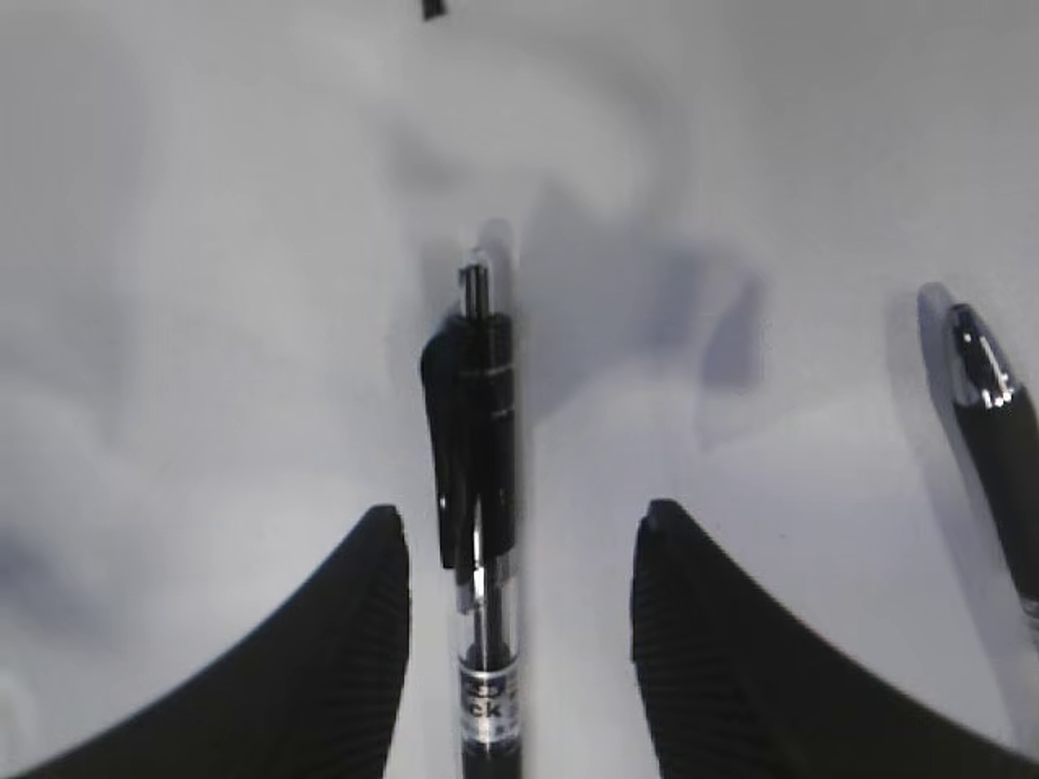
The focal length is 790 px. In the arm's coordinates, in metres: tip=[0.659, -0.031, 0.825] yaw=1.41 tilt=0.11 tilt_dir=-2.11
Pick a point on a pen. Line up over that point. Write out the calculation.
Pen: at (482, 489)
Spot straight below the gripper: (524, 454)
Gap right in the picture ≈ -0.006 m
Gap up in the picture ≈ -0.004 m
Picture right, in the arm's axes = (cos(yaw), sin(yaw)) = (cos(1.41), sin(1.41)) = (0.160, 0.987)
Picture up, in the arm's axes = (-sin(yaw), cos(yaw)) = (-0.987, 0.160)
Move = gap right × picture right + gap up × picture up = -0.006 × (0.160, 0.987) + (-0.004) × (-0.987, 0.160) = (0.003, -0.007) m
Goal = tip + move = (0.659, -0.031) + (0.003, -0.007) = (0.662, -0.038) m
Distance to move = √(0.003² + (-0.007)²) = 0.008 m
Lined up already (within 0.02 m)? 0.008 < 0.02, so yes
